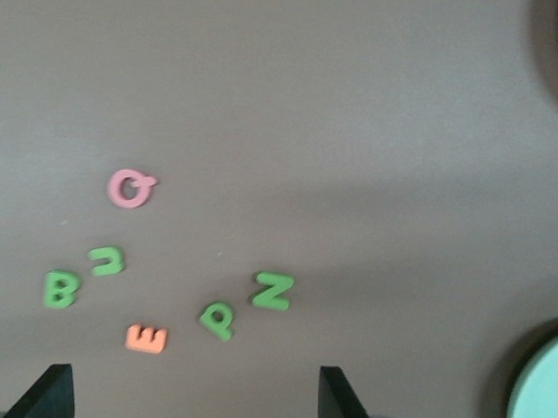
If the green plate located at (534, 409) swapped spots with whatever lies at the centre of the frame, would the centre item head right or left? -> right
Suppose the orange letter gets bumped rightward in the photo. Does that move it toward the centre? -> yes
